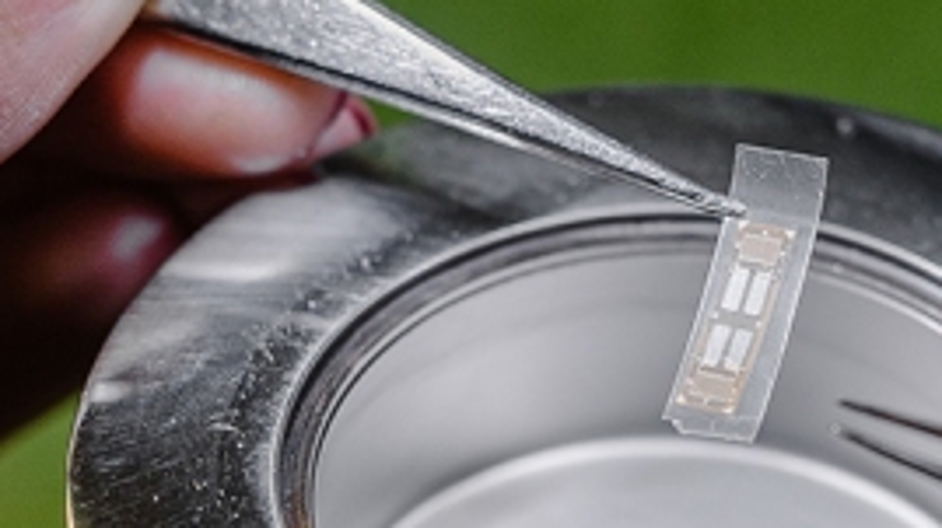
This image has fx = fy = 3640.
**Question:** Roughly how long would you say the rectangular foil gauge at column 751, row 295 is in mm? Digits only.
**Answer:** 20

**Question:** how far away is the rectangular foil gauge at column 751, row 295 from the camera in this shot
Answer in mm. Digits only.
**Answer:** 252

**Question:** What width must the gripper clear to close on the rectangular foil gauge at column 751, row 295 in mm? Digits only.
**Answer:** 6

